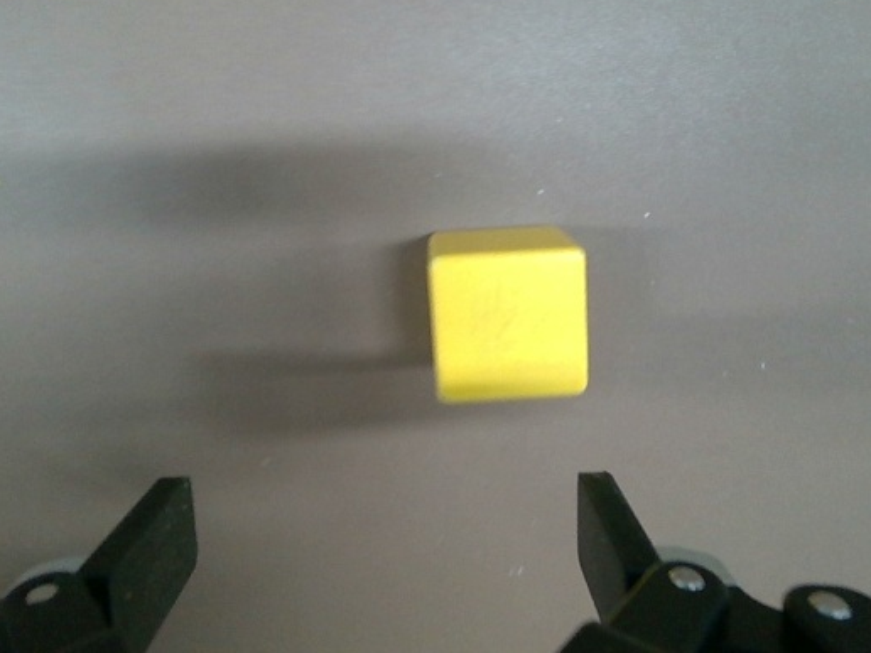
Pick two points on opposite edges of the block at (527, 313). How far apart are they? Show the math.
Actual span ~ 5.1 cm
Edges: (431, 318), (587, 310)
Apparent span = sqrt((587 - 431)**2 + (318 - 310)**2) = 156 px
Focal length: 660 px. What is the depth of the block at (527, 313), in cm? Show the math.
Distance from the camera = focal length * actual span / apparent span = 660 * 5.1 / 156 = 21.6 cm
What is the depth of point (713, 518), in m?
0.28
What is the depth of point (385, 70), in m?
0.25
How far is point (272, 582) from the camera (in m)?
0.28
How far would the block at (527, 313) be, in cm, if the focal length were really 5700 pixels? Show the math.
Distance from the camera = focal length * actual span / apparent span = 5700 * 5.1 / 156 = 186.3 cm
